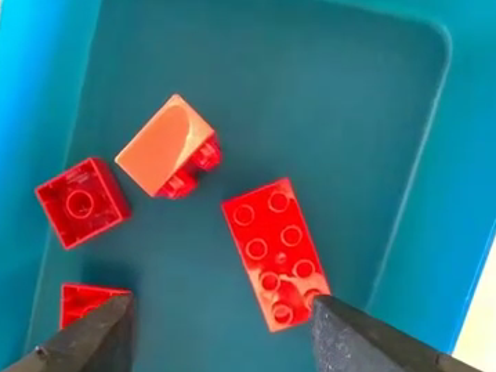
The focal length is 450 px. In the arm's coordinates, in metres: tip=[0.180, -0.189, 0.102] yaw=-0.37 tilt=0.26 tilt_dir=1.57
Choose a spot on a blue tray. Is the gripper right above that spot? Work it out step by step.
Blue tray: at (394, 140)
Spot straight below the gripper: (233, 253)
Offset right in the picture ~ 0.075 m
Offset up in the picture ~ 0.055 m
Picture right, in the arm's axes = (cos(yaw), sin(yaw)) = (cos(-0.37), sin(-0.37)) = (0.932, -0.362)
Picture up, in the arm's axes = (-sin(yaw), cos(yaw)) = (0.362, 0.932)
Move = offset right * picture right + offset up * picture up = 0.075 * (0.932, -0.362) + 0.055 * (0.362, 0.932) = (0.090, 0.024) m
New position = tip + move = (0.180, -0.189) + (0.090, 0.024) = (0.270, -0.165) m
Distance to move = sqrt(0.090**2 + 0.024**2) = 0.093 m
Lined up (within 0.02 m)? 0.093 >= 0.02, so no
